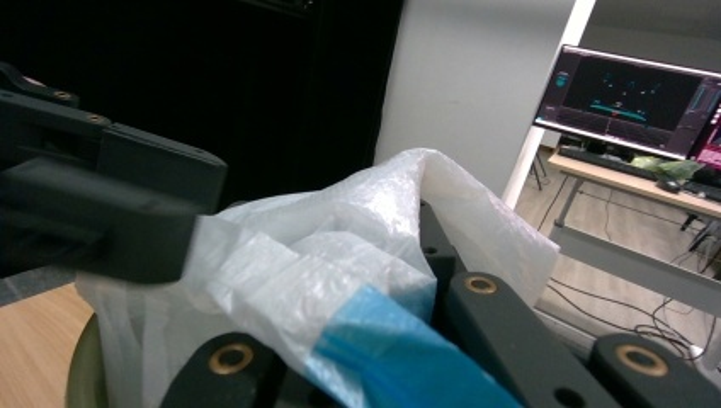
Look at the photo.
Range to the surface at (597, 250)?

170.4 cm.

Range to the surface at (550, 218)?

300.2 cm.

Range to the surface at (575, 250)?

175.4 cm.

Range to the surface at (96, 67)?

101.6 cm.

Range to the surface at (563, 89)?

160.0 cm.

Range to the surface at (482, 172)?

180.1 cm.

